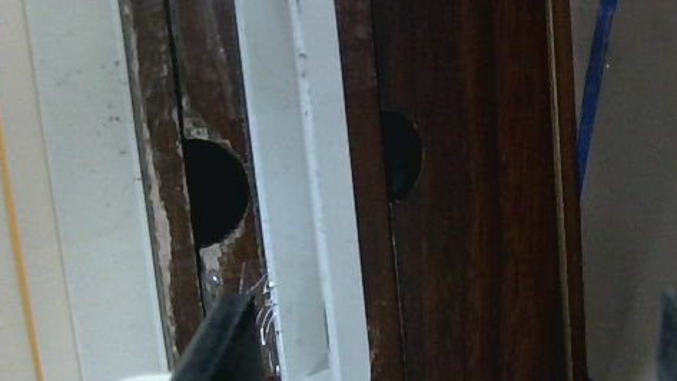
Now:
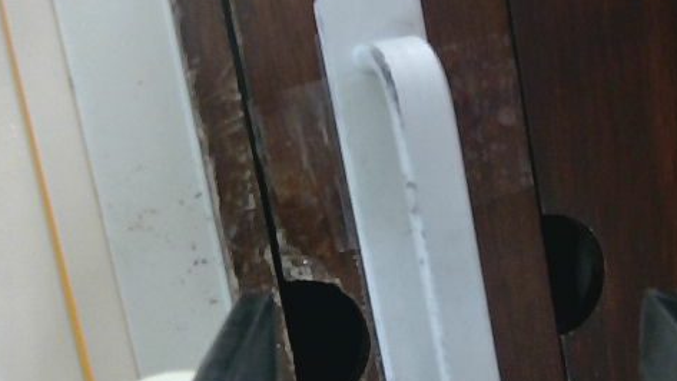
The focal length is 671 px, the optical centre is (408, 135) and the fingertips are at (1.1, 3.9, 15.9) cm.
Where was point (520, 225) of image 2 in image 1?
[366, 116]
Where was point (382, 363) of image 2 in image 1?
[259, 208]
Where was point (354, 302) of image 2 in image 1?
[239, 160]
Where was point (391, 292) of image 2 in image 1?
[270, 153]
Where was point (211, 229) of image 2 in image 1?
[125, 92]
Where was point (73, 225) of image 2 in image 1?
[8, 75]
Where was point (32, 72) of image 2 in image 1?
out of view
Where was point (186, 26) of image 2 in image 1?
out of view
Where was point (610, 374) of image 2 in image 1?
[422, 236]
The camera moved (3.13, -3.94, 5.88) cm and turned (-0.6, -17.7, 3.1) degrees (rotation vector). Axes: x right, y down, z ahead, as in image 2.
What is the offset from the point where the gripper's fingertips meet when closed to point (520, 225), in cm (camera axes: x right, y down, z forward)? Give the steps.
Same point in image 1: (366, 116)
Lens distortion: small
With the camera's turn undone = (366, 116) rotated by (0.6, 17.7, -3.1) degrees = (575, 105)
Disparity in y = 105 - 225 = -120 px
Pixels from centre = 105 - 135 = -30 px
Depth = (focal length * move down - pixels from centre * move ahead) / disparity = (671 * (-3.94) - (-30) * 5.88) / (-120) = (-2643.74 - (-176.4)) / (-120) = -2467.34 / (-120) = 20.6 cm
Right of the camera = (x - centre x) * depth / focal length = (520 - 408) * 20.6 / 671 = 3.4 cm
Down from the camera = (y - centre y) * depth / focal length = (225 - 135) * 20.6 / 671 = 2.8 cm
Offset = (right, down, depth) - fingertips = (3.4, 2.8, 20.6) - (1.1, 3.9, 15.9) = (2.3, -1.1, 4.7) cm
Is that point where the fingertips would close? no
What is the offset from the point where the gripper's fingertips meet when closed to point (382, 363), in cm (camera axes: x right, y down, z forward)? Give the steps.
Same point in image 1: (259, 208)
Lens distortion: small
With the camera's turn undone = (259, 208) rotated by (0.6, 17.7, -3.1) degrees = (473, 202)
Disparity in y = 202 - 363 = -161 px
Pixels from centre = 202 - 135 = 67 px
Depth = (focal length * move down - pixels from centre * move ahead) / disparity = (671 * (-3.94) - 67 * 5.88) / (-161) = (-2643.74 - 393.96) / (-161) = -3037.7 / (-161) = 18.9 cm
Right of the camera = (x - centre x) * depth / focal length = (382 - 408) * 18.9 / 671 = -0.7 cm
Down from the camera = (y - centre y) * depth / focal length = (363 - 135) * 18.9 / 671 = 6.4 cm
Offset = (right, down, depth) - fingertips = (-0.7, 6.4, 18.9) - (1.1, 3.9, 15.9) = (-1.8, 2.5, 3.0) cm
Is that point where the fingertips would close? no
